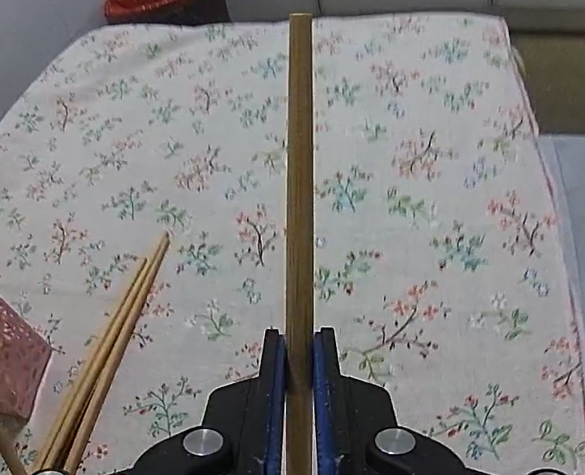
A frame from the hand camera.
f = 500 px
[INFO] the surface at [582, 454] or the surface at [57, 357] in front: the surface at [582, 454]
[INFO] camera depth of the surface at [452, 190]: 37 cm
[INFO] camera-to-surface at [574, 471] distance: 22 cm
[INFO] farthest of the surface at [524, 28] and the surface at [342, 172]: the surface at [524, 28]
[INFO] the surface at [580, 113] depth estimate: 82 cm
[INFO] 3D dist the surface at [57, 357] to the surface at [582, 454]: 37 cm
